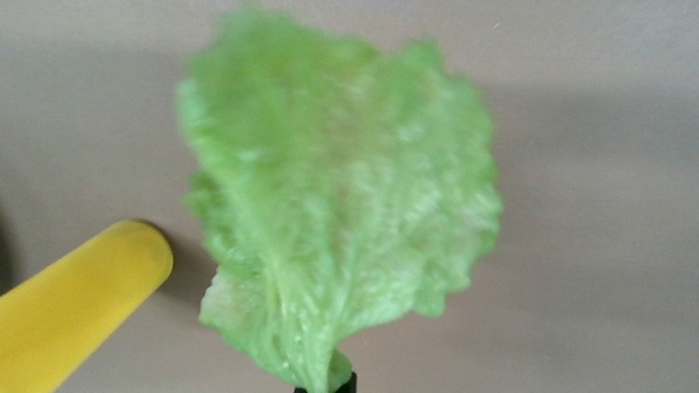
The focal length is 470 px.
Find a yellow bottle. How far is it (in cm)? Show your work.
Pixel: (30, 339)
Edge pixels: (11, 290), (81, 360)
Size in the image = sqrt((81 - 11)^2 + (360 - 290)^2) = 99 px
Real size ≈ 4.4 cm
Depth = focal length * real size / size in the image = 470 * 4.4 / 99 = 20.9 cm
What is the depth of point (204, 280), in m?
0.306
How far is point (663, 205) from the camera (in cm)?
25.4
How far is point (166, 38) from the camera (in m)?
0.248
